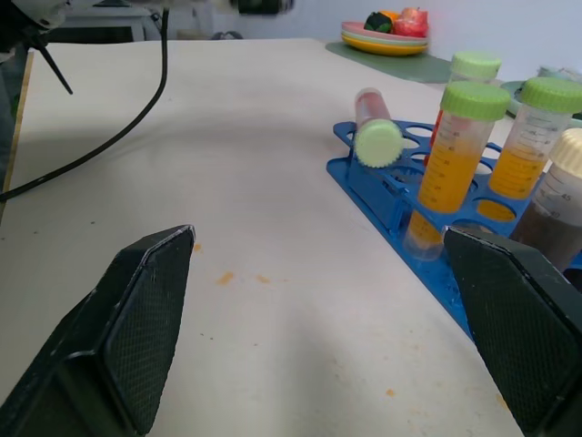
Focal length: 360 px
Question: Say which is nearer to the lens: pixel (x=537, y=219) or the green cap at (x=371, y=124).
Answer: pixel (x=537, y=219)

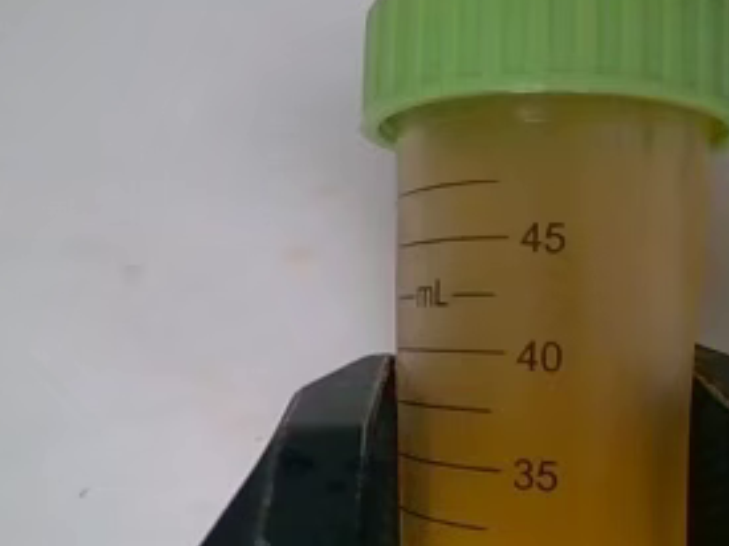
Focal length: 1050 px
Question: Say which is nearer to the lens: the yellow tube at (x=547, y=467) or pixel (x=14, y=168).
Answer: yellow tube at (x=547, y=467)

